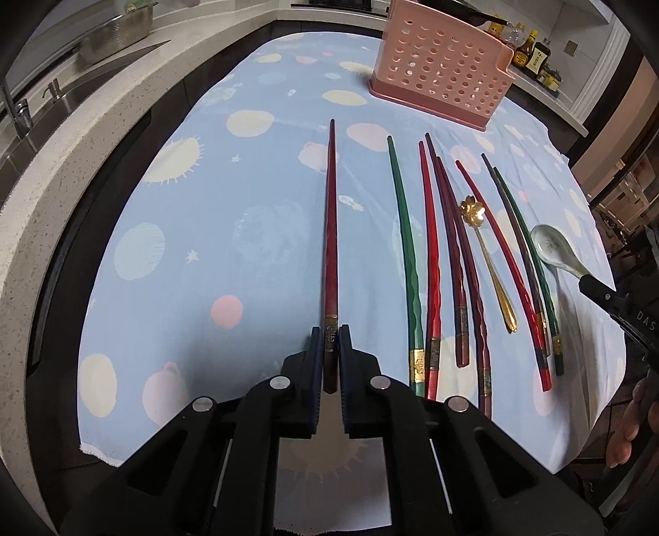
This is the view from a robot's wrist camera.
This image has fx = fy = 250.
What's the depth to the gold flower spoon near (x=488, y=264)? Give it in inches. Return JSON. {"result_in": 7.0}
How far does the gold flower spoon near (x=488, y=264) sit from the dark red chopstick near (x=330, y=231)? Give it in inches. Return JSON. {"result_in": 5.2}
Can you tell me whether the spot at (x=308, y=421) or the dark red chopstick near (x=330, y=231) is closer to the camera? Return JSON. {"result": "spot at (x=308, y=421)"}
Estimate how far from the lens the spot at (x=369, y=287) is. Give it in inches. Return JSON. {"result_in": 6.2}
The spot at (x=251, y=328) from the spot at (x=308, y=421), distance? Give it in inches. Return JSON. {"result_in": 3.4}
